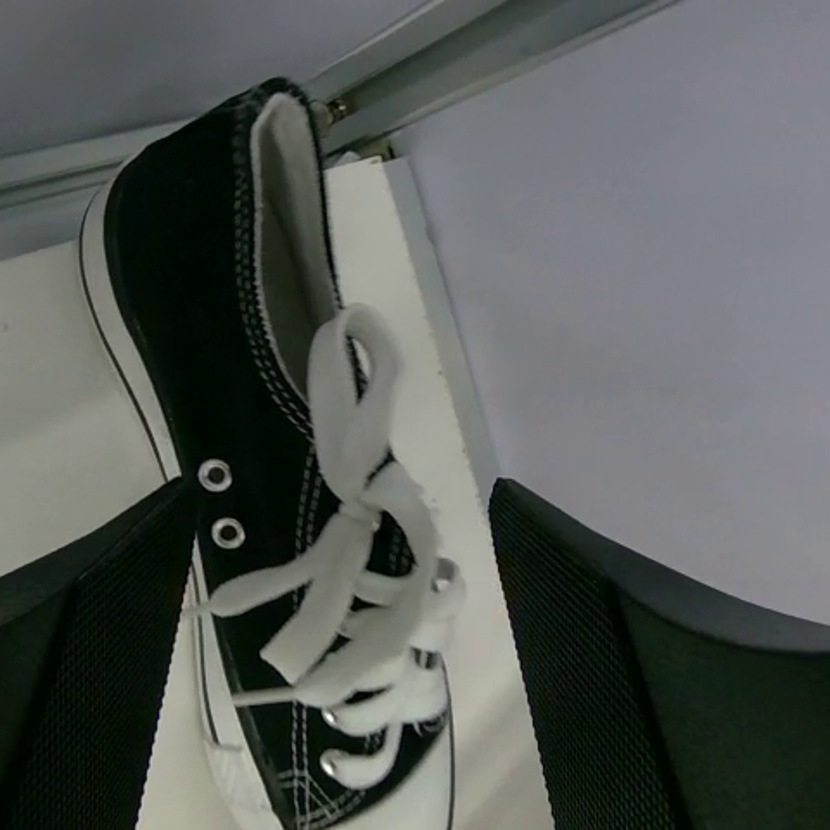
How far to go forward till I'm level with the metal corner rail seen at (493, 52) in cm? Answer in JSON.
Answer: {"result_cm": 16.0}
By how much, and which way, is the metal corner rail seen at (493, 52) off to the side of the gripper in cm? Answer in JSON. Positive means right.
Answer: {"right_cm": 5.1}
